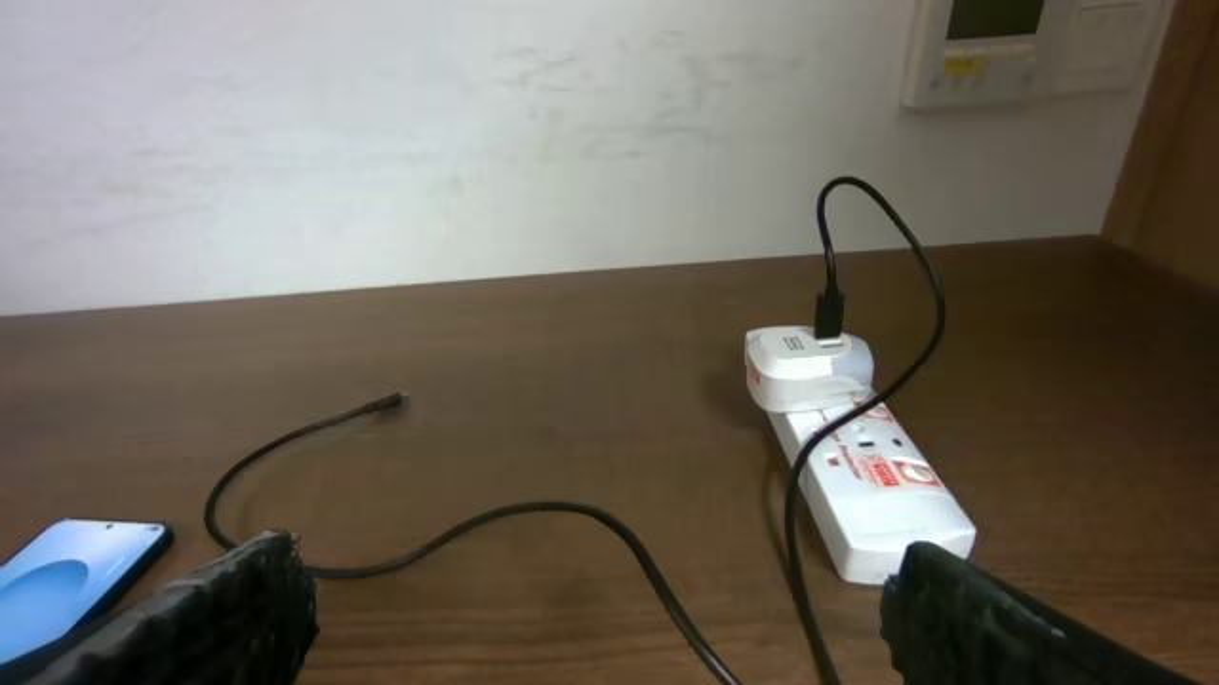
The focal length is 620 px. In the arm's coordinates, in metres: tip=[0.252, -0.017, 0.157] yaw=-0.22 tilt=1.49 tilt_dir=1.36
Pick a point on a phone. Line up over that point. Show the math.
Phone: at (69, 577)
Spot straight below the gripper: below the picture
Error right in the picture ≈ -0.278 m
Error up in the picture ≈ 0.141 m
Picture right, in the arm's axes = (cos(yaw), sin(yaw)) = (cos(-0.22), sin(-0.22)) = (0.976, -0.218)
Picture up, in the arm's axes = (-sin(yaw), cos(yaw)) = (0.218, 0.976)
Move = error right · picture right + error up · picture up = -0.278 · (0.976, -0.218) + 0.141 · (0.218, 0.976) = (-0.241, 0.198) m
Goal = tip + move = (0.252, -0.017) + (-0.241, 0.198) = (0.011, 0.181) m
Length of the move = √((-0.241)² + 0.198²) = 0.312 m
Already lined up (within 0.02 m)? 0.312 ≥ 0.02, so no
